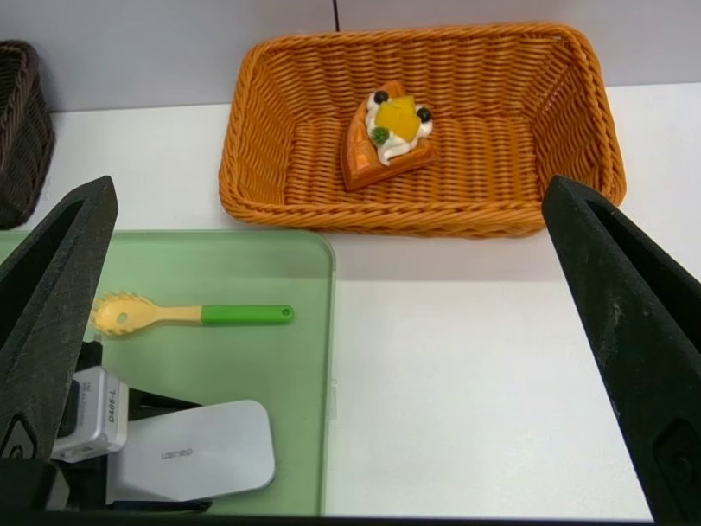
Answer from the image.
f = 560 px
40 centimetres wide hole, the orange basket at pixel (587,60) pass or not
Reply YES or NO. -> YES.
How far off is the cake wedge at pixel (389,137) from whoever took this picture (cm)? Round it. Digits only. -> 47
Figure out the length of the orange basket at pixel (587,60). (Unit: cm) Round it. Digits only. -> 30
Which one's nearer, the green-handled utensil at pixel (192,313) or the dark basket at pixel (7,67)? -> green-handled utensil
